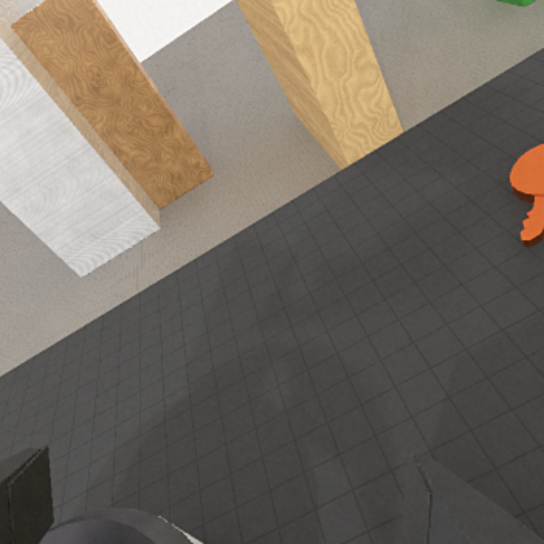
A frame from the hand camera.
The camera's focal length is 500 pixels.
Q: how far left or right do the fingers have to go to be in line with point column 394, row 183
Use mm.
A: Right 56 mm
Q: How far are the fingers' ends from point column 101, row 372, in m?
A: 0.122 m
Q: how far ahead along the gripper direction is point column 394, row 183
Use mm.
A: 108 mm
